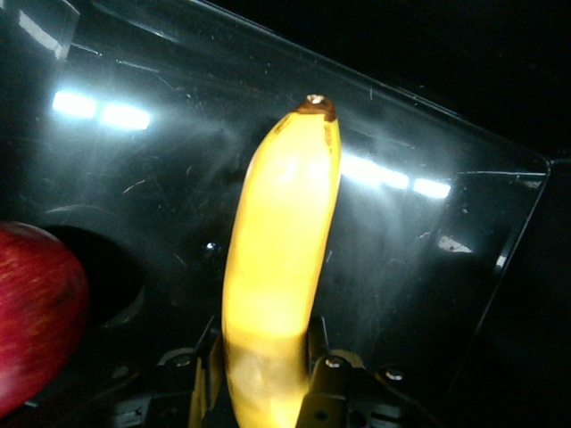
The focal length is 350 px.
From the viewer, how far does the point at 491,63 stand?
4.98 inches

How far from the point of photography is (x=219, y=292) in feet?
0.58

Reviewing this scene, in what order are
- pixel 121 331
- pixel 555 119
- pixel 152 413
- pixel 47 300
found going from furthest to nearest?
pixel 121 331 > pixel 555 119 > pixel 47 300 > pixel 152 413

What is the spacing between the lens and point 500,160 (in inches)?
7.03

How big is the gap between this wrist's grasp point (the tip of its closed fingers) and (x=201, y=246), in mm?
59

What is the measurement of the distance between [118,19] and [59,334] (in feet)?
0.46

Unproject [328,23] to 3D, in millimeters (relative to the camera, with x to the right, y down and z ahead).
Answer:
(17, -80, 142)

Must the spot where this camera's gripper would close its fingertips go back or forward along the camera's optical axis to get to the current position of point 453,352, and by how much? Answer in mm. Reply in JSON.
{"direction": "forward", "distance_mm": 25}

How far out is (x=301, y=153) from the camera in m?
0.13

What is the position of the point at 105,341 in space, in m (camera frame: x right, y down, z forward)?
(-0.093, 0.063, 0.174)

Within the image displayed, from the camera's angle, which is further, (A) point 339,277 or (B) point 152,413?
(A) point 339,277

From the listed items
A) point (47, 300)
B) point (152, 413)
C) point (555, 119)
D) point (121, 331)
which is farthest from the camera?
point (121, 331)

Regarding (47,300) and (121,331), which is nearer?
(47,300)

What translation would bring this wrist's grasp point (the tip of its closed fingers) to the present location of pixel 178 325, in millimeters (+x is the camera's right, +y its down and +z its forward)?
(-46, -7, 12)

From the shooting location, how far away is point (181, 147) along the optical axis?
166 millimetres

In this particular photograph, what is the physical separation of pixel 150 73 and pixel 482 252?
0.19 m

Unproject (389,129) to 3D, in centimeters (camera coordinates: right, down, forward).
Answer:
(5.0, -4.4, 17.2)

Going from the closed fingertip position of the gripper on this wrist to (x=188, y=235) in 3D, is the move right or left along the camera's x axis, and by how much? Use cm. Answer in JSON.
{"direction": "left", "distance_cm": 3.9}

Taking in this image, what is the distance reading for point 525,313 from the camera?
0.557 ft

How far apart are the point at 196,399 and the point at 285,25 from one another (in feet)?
0.50

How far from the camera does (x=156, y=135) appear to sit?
0.541 ft

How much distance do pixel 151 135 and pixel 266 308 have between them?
98 millimetres

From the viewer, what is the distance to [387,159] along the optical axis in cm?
17.4

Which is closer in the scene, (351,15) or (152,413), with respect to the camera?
(152,413)

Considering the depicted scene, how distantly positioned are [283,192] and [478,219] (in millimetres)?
115

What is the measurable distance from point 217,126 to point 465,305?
0.528 ft

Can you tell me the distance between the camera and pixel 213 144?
167mm
